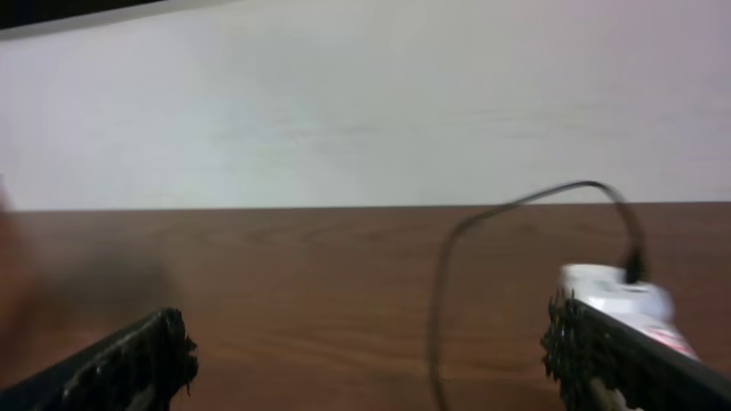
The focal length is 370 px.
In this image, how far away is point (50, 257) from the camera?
2.112 feet

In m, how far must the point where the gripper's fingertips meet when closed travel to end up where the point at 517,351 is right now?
0.299

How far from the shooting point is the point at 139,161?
73.5 centimetres

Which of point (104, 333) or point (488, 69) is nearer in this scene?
point (104, 333)

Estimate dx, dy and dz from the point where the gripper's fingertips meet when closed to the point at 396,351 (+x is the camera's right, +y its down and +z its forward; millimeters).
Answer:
(34, 107, 260)

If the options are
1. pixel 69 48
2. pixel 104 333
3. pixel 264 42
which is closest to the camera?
pixel 104 333

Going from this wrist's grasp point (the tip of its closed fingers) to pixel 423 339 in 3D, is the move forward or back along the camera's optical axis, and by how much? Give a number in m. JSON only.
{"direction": "forward", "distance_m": 0.269}

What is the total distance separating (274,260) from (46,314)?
0.306 metres

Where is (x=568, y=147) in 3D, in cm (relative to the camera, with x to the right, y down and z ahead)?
(30.8, -8.3, 55.0)

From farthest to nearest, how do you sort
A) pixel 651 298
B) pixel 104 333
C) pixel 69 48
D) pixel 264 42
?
pixel 69 48
pixel 264 42
pixel 104 333
pixel 651 298

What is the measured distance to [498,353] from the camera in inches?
13.29

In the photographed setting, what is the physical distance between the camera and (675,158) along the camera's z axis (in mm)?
525

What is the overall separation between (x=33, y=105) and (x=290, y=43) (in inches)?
22.56

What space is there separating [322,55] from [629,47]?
16.59 inches

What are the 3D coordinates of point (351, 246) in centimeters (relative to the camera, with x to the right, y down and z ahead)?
(-1.6, 6.2, 54.2)

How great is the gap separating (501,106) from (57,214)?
96.6cm

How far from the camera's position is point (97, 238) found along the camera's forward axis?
2.251ft

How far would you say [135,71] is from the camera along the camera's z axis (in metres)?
0.652

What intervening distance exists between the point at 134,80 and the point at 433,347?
67.2cm

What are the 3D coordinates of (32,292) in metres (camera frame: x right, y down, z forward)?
(-0.489, 0.132, 0.544)

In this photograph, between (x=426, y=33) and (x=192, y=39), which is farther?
(x=192, y=39)

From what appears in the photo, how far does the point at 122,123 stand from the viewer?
0.707 m

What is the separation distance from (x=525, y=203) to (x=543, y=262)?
0.518ft

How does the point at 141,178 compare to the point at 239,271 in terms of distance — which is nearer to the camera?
the point at 239,271

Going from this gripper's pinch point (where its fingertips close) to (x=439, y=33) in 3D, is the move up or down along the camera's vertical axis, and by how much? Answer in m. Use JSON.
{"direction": "up", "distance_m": 0.276}

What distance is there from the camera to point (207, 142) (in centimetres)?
68.3

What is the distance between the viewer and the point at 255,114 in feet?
2.092
